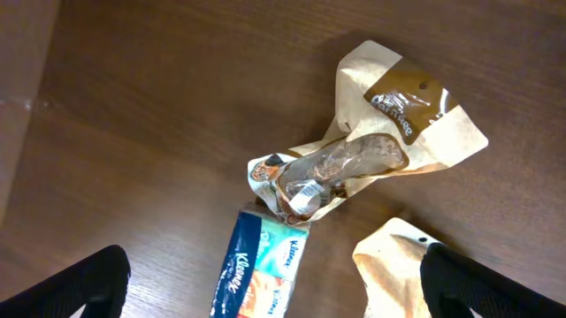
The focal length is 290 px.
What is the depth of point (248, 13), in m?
0.338
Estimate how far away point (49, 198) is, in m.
0.387
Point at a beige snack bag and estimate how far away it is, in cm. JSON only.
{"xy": [403, 132], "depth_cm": 27.8}
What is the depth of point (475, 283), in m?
0.070
